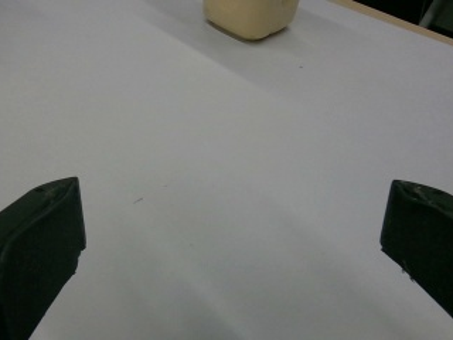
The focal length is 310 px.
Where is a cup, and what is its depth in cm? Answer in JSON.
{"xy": [249, 16], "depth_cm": 29.2}
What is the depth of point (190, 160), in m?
0.207
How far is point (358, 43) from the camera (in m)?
0.335
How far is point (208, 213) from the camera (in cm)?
18.1
